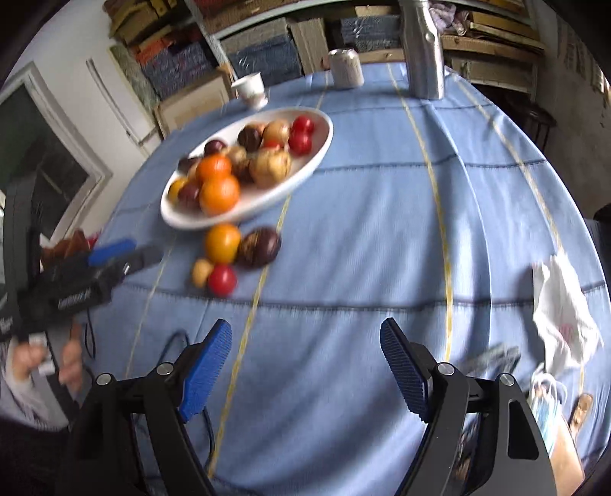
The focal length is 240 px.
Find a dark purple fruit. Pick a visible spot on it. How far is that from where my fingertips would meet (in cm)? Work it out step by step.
Where the fingertips would meet: pixel (309, 325), depth ≈ 12.9 cm
Dark purple fruit: pixel (259, 247), depth ≈ 20.2 cm
Forward = object depth - fingertip depth = 20.2 - 12.9 = 7.3 cm
Right of the fingertips ≈ -4.2 cm
Down from the fingertips ≈ -4.8 cm
Straight-line distance = sqrt(forward^2 + right^2 + down^2) = sqrt(7.3^2 + (-4.2)^2 + (-4.8)^2) = 9.7 cm
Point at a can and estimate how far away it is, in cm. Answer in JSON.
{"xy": [344, 61], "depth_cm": 33.8}
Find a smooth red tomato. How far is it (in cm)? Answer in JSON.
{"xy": [302, 124], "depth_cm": 28.2}
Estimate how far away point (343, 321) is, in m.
0.17
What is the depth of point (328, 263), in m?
0.20
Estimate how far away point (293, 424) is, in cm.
13.6
